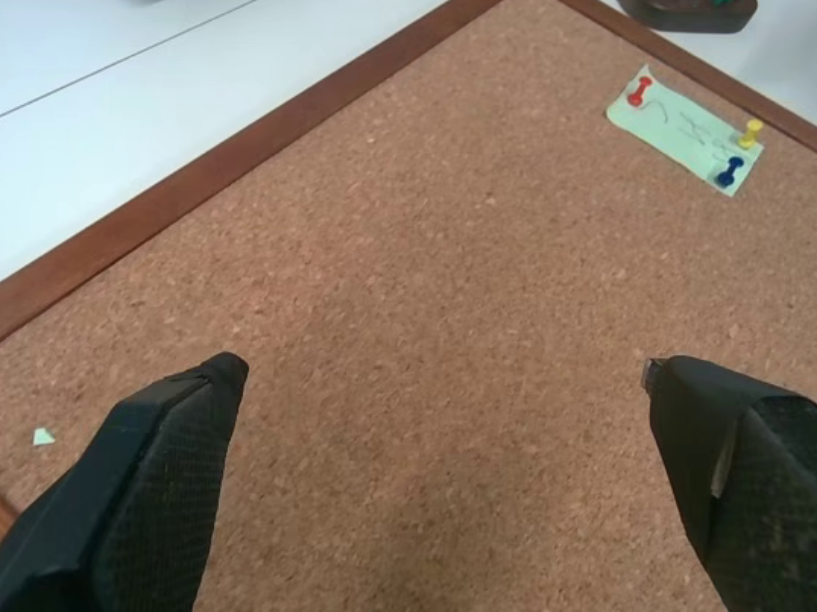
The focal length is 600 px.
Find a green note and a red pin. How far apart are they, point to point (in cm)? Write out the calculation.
Green note: at (665, 122), depth ≈ 29.7 cm
Red pin: at (635, 99), depth ≈ 29.9 cm
Difference in the image plane ≈ 1.9 cm
Depth difference = 29.9 − 29.7 = 0.2 cm
Distance = √(difference in the image plane² + depth difference²) = √(1.9² + 0.2²) = 1.9 cm
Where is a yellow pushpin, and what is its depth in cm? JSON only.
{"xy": [753, 126], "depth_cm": 28.7}
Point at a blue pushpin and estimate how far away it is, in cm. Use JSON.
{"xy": [723, 179], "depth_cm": 27.6}
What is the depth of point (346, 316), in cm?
21.2
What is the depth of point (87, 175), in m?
0.241
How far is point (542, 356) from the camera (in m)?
0.216
